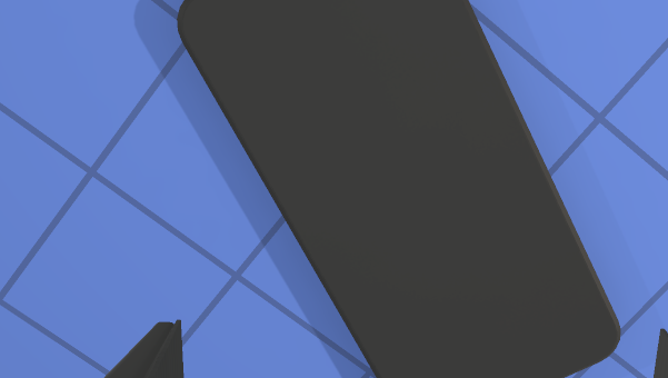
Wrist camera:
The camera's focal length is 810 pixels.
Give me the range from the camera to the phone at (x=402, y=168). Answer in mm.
230 mm

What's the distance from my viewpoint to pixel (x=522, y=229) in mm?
234 mm

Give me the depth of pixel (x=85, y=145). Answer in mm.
239 mm

